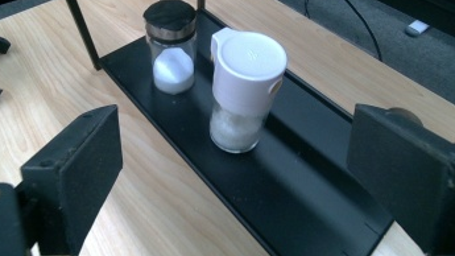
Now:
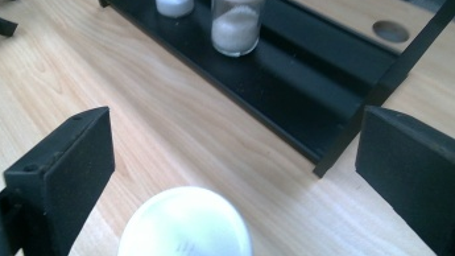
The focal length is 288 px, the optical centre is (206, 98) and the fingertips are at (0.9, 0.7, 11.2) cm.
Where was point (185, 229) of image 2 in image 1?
out of view
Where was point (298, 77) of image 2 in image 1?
[301, 183]
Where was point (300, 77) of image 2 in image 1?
[302, 183]
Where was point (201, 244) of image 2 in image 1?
out of view
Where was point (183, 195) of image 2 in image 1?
out of view
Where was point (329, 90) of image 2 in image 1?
[335, 204]
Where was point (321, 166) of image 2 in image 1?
out of view
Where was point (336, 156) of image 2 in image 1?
out of view
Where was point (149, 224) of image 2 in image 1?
out of view
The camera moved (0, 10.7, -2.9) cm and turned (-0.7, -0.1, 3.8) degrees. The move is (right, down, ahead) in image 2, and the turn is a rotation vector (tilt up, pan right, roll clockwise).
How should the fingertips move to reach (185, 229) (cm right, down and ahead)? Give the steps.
Same point in image 1: out of view, so can't triangulate
Estimated depth ~ 13.1 cm
Right of the camera = (x - centre x) * depth / focal length = (185 - 206) * 13.1 / 288 = -1.0 cm
Down from the camera = (y - centre y) * depth / focal length = (229 - 98) * 13.1 / 288 = 6.0 cm
From the fingertips = (right, down, depth) - fingertips = (-1.0, 6.0, 13.1) - (0.9, 0.7, 11.2) = (-1.9, 5.3, 1.9) cm
Between the fingers? no
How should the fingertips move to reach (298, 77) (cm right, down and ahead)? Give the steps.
Same point in image 1: (301, 183)
Lens distortion: small
With the camera's turn undone = (301, 183) rotated by (0.7, 0.1, -3.8) degrees = (307, 173)
Disparity in y = 173 - 77 = 96 px
Pixels from centre = 173 - 98 = 75 px
Depth = (focal length * move down - pixels from centre * move ahead) / disparity = (288 * 10.7 - 75 * (-2.9)) / 96 = (3081.6 - (-217.5)) / 96 = 3299.1 / 96 = 34.4 cm
Right of the camera = (x - centre x) * depth / focal length = (298 - 206) * 34.4 / 288 = 11.0 cm
Down from the camera = (y - centre y) * depth / focal length = (77 - 98) * 34.4 / 288 = -2.5 cm
From the fingertips = (right, down, depth) - fingertips = (11.0, -2.5, 34.4) - (0.9, 0.7, 11.2) = (10.1, -3.2, 23.2) cm
Between the fingers? no
